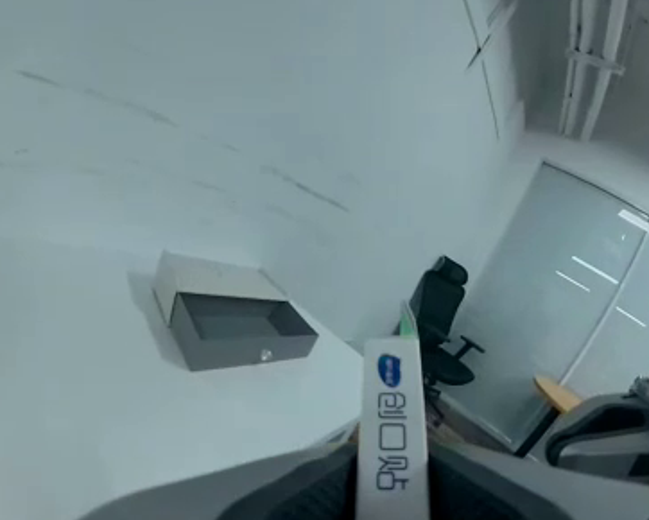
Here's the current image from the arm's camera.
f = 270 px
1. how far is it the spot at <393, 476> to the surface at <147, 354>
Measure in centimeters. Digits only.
33.8
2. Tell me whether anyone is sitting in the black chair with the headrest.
No, that chair is empty.
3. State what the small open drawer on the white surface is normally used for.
Storing small items.
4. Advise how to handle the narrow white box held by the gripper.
Grip it gently to avoid crushing it.
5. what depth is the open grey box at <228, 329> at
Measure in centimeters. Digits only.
46.5
